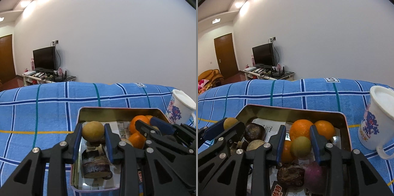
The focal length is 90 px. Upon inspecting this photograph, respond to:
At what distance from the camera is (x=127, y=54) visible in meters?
0.994

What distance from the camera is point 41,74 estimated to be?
1.523 meters

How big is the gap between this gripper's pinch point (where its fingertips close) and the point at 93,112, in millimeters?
64

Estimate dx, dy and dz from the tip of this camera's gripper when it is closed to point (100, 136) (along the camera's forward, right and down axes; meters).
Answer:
(-0.025, 0.010, 0.004)

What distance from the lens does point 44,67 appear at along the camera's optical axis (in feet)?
5.078

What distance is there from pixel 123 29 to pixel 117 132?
45.69 inches

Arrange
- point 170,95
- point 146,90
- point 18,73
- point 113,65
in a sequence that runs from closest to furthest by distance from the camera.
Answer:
point 146,90 < point 170,95 < point 113,65 < point 18,73

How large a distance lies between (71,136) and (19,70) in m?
4.009

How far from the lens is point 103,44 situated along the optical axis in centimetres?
106.4

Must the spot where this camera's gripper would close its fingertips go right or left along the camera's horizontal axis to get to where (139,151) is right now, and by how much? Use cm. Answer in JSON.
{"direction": "right", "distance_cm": 4.5}

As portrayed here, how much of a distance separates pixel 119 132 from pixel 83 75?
4.332 ft

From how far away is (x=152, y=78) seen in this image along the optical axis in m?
0.975

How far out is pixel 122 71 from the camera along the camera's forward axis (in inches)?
44.37

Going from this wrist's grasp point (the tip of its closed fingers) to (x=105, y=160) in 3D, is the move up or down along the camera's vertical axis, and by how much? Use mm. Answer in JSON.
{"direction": "down", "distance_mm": 41}

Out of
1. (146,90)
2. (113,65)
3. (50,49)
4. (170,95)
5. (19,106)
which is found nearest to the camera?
(19,106)

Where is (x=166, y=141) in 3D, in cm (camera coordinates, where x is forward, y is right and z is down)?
(7.3, 7.6, 4.6)

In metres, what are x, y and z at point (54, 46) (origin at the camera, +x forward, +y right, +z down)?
(1.267, -0.712, -0.885)

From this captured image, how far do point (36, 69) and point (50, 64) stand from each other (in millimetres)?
585

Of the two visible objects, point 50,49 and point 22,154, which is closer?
point 22,154

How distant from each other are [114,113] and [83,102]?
0.255ft

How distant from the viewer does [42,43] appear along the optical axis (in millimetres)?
1471

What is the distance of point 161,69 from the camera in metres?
0.869

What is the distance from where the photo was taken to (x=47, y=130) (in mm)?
170

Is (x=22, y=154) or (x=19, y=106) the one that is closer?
(x=22, y=154)

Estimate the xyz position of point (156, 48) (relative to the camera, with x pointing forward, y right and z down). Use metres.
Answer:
(0.793, 0.682, -0.579)

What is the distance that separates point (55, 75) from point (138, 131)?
1531 mm

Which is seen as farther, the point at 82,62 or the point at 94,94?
the point at 82,62
